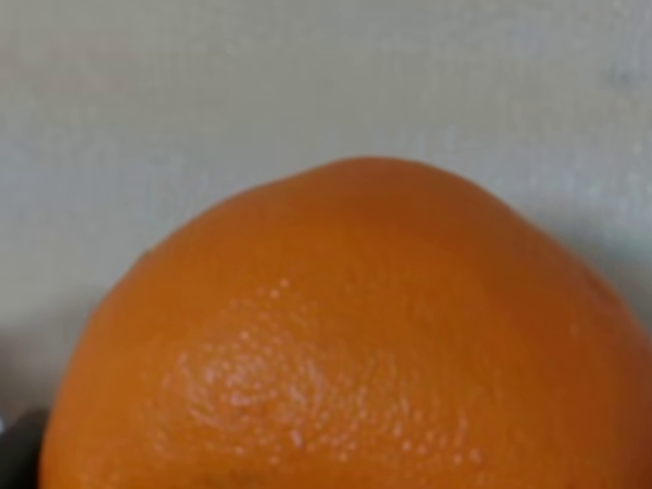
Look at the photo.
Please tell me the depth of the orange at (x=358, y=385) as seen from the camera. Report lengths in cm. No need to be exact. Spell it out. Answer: Eight centimetres
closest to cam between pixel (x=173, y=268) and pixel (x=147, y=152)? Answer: Pixel (x=173, y=268)
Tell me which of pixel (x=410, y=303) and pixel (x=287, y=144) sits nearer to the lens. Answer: Pixel (x=410, y=303)
